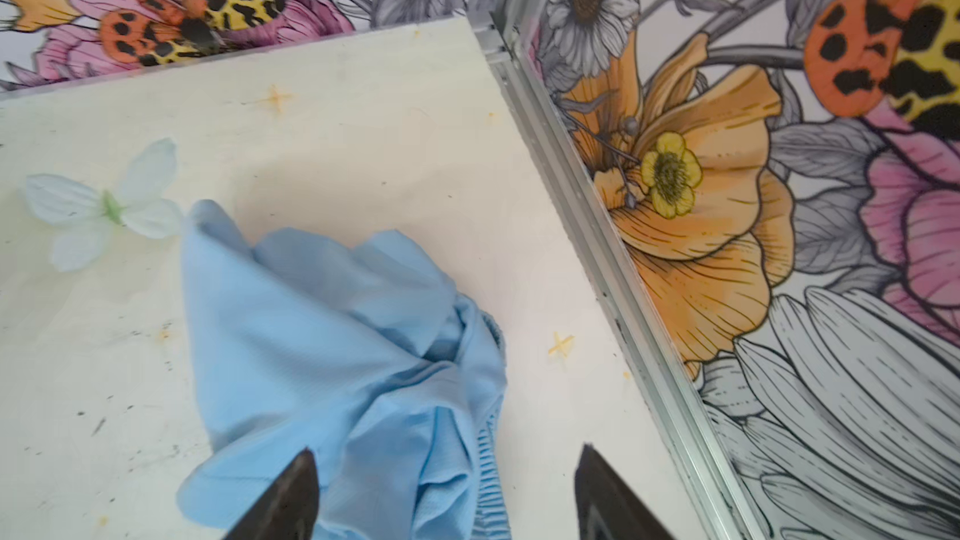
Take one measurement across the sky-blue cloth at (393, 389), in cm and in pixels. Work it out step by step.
True size: about 15.4 cm
Endpoints: (196, 386), (504, 391)
Apparent size = sqrt((504 - 196)^2 + (391 - 386)^2) = 308 px
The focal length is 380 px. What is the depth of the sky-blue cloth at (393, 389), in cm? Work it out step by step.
Distance from the camera = focal length * true size / apparent size = 380 * 15.4 / 308 = 19.0 cm
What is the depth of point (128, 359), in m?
0.255
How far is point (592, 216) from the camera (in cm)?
38.3
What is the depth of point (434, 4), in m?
0.404
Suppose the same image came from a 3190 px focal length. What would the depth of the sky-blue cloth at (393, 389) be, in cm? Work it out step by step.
Distance from the camera = focal length * true size / apparent size = 3190 * 15.4 / 308 = 159.5 cm
